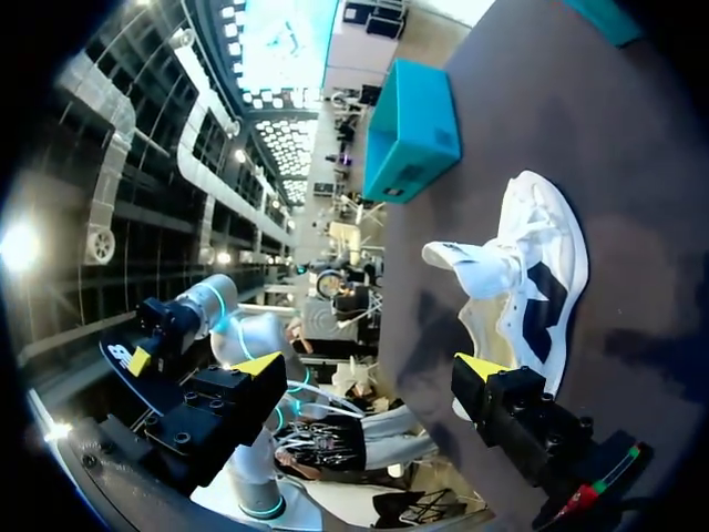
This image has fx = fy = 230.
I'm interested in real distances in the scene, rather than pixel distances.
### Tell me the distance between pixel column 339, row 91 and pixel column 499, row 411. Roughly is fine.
22 feet

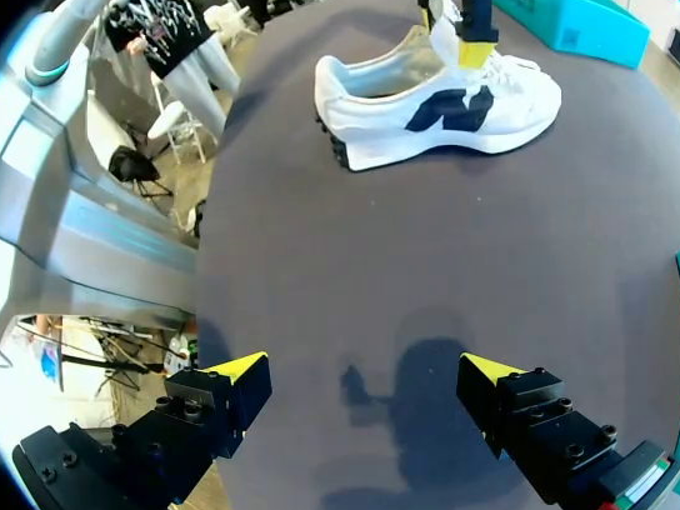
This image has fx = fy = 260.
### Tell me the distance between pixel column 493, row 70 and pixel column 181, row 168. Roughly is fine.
8 feet

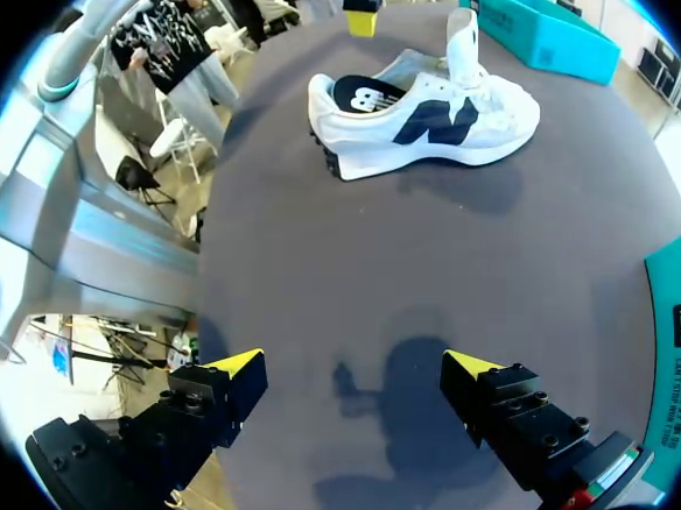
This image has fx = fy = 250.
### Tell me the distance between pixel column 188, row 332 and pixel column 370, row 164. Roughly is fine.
3 feet

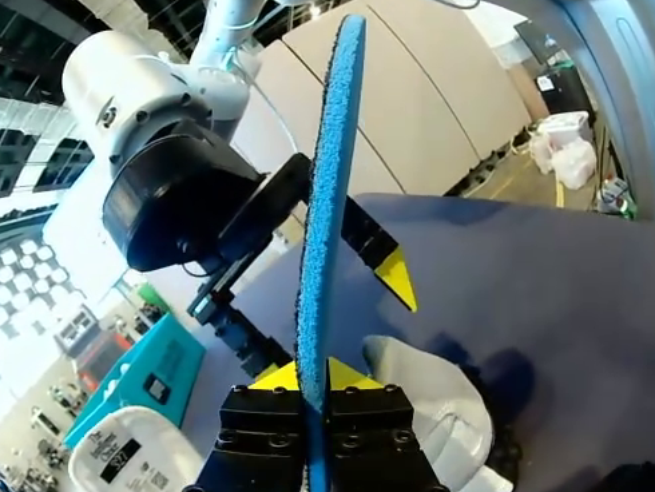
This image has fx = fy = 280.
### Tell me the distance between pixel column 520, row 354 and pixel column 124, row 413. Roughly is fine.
1 foot

